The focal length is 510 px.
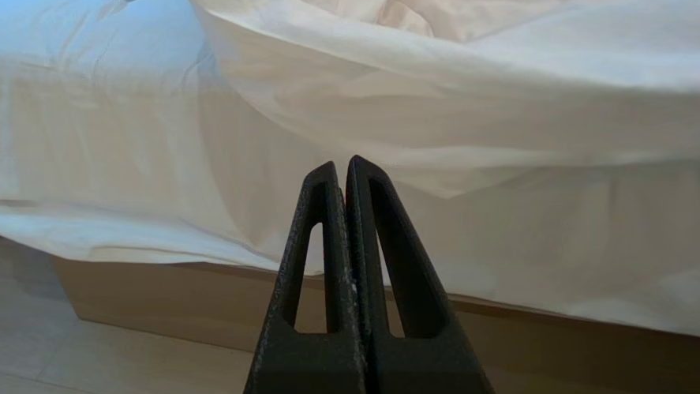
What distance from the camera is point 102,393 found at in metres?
0.813

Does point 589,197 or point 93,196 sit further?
point 93,196

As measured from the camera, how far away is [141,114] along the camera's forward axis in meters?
0.541

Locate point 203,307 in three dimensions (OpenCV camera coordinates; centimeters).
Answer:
(-23.7, 17.8, 81.3)

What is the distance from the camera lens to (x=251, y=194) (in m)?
0.566

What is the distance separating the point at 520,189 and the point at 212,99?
313 mm

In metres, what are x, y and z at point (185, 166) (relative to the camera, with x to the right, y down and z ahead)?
(-0.185, -0.035, 0.565)

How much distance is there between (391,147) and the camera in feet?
1.101

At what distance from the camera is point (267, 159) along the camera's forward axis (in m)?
0.539

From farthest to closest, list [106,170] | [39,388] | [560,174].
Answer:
[39,388] → [106,170] → [560,174]

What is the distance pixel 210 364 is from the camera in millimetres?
857

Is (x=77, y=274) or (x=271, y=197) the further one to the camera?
(x=77, y=274)

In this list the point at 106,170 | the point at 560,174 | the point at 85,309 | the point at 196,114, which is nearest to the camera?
the point at 560,174

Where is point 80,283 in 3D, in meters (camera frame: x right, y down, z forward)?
(-0.459, 0.148, 0.835)

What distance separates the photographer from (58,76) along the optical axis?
1.770 feet

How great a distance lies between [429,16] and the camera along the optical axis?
46.6 cm

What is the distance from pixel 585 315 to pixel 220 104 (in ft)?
1.444

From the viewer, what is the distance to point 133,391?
2.681 ft

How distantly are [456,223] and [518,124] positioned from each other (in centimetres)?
24.1

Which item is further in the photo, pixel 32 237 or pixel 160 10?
pixel 32 237

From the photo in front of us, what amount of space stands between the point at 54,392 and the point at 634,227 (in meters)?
0.869

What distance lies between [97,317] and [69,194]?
36.7 cm

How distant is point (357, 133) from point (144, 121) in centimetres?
31.5
